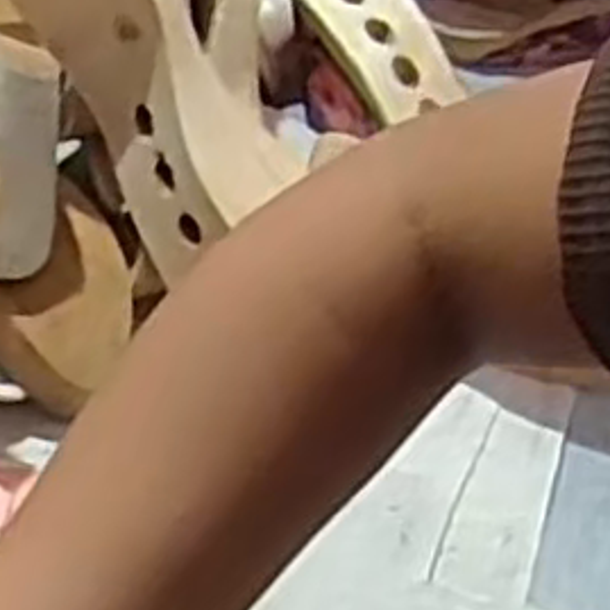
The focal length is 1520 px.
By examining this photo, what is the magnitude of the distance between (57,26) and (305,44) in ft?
0.50

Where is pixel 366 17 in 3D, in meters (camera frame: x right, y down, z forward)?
(0.033, -0.154, 0.812)

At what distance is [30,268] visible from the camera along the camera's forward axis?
2.257ft

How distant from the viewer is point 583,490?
0.68 m

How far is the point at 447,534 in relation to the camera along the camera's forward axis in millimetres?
673

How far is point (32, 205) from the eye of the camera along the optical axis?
0.67m

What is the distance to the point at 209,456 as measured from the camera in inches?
13.77

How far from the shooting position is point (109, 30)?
0.70 metres

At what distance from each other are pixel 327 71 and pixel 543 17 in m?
0.14

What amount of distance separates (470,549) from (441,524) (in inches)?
0.66

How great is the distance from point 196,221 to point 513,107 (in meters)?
0.34

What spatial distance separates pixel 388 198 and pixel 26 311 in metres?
0.35

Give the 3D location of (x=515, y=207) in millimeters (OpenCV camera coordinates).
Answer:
(50, -23, 362)

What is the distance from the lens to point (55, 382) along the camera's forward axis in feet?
2.30

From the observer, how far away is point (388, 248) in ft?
1.19

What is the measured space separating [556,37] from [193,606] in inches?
23.04

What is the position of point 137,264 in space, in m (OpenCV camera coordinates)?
(-0.081, -0.020, 0.734)

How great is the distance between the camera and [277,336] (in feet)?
1.17
